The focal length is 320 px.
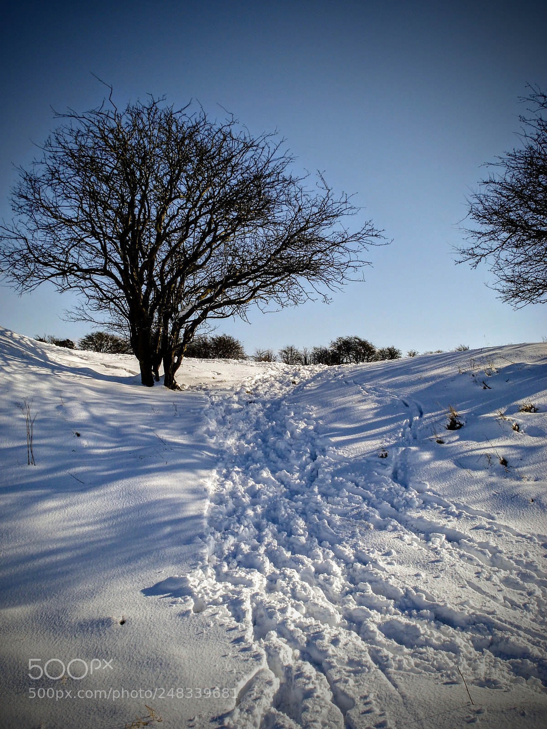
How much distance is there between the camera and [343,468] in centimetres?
428

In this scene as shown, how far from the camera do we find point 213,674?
5.88 ft

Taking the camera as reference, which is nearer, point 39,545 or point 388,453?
point 39,545

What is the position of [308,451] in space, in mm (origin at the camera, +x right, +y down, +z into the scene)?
(532, 1314, 4781)

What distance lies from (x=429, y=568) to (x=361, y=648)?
37.9 inches

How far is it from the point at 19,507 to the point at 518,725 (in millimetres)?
3751

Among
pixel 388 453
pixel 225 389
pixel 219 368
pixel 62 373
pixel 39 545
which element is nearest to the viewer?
pixel 39 545

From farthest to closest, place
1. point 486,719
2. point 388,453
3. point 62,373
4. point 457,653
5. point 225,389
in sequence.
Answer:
point 225,389
point 62,373
point 388,453
point 457,653
point 486,719

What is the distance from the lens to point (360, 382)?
739 centimetres

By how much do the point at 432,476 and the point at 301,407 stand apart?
2.95 m

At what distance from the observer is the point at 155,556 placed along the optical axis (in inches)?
106

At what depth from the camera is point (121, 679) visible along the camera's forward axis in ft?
5.76

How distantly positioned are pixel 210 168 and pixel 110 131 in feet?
6.63

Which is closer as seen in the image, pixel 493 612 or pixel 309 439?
pixel 493 612

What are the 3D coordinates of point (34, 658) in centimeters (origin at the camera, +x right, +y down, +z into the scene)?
(-138, 170, 183)

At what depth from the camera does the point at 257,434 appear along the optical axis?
5.44m

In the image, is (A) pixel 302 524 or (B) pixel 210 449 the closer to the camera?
(A) pixel 302 524

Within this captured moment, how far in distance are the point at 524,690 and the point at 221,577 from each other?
6.40 feet

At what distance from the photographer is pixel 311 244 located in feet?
23.8

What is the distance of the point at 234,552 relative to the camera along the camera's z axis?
2.86 meters

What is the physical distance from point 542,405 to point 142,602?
18.3 ft

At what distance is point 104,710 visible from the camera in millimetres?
1616

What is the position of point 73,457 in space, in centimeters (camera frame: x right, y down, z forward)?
(-233, 108, 371)
